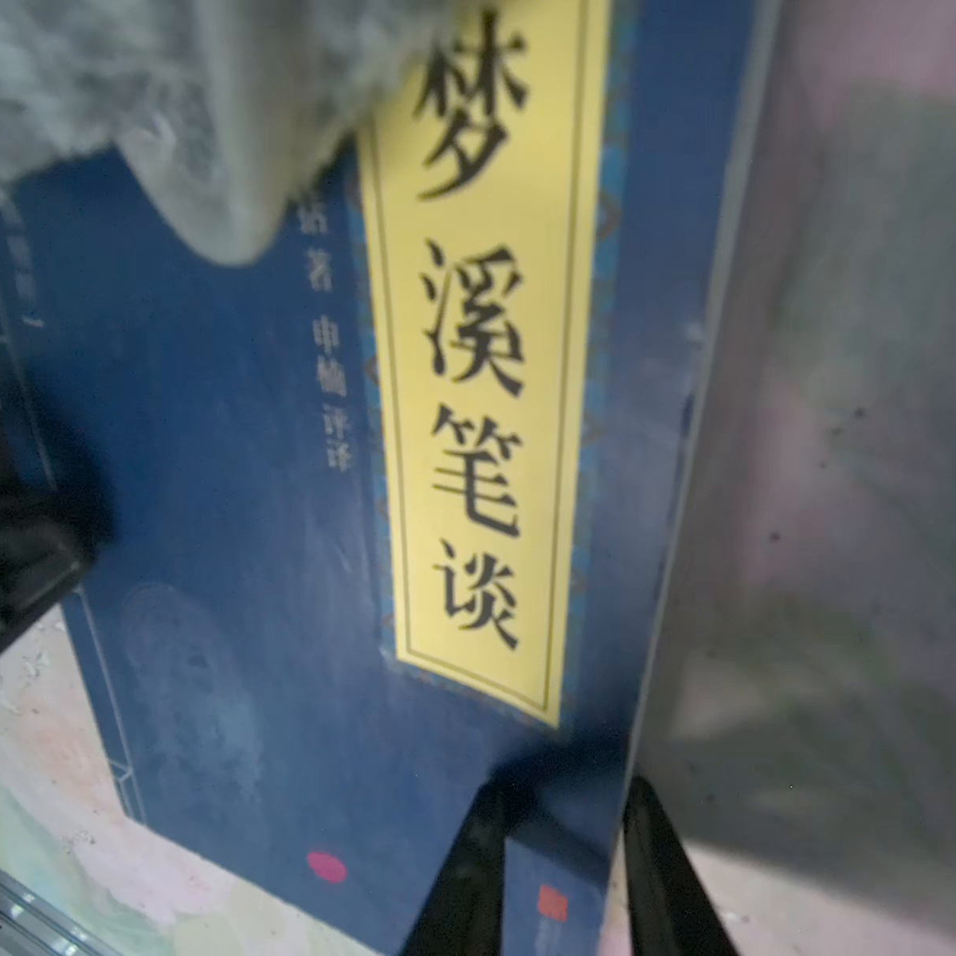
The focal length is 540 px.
Work out how far left or right the yellow label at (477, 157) is from the claw. No need to be exact. -> 7 millimetres left
